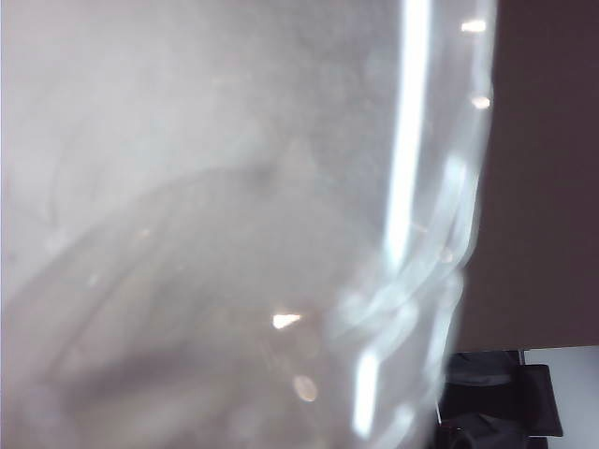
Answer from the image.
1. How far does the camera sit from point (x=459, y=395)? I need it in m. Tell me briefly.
About 2.102 m.
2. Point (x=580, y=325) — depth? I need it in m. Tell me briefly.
Maybe 0.496 m.
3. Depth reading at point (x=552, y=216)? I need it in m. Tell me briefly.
It's about 0.465 m away.
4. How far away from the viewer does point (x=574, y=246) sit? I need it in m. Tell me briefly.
0.471 m from the camera.
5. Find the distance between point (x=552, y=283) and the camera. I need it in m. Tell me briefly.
The depth is 0.486 m.
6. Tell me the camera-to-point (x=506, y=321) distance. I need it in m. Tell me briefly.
The camera is 0.509 m from point (x=506, y=321).
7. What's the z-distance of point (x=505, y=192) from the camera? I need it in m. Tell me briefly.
Maybe 0.467 m.
